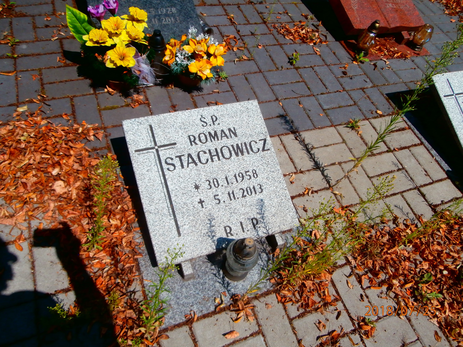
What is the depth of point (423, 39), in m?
2.018
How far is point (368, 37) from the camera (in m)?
1.863
